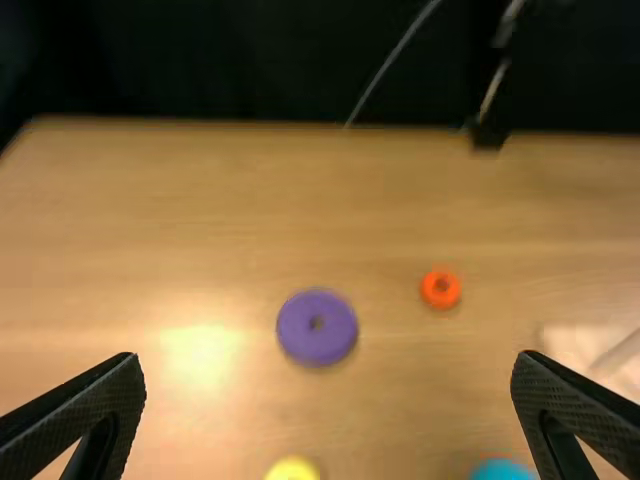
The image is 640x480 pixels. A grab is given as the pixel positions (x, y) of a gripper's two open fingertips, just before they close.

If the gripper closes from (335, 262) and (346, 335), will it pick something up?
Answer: No

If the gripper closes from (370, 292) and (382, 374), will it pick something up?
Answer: No

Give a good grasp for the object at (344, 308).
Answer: [[270, 325], [363, 334]]

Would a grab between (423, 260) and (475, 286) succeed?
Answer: No

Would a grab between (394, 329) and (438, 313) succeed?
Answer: No

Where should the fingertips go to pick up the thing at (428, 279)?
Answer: [[412, 279], [466, 306]]

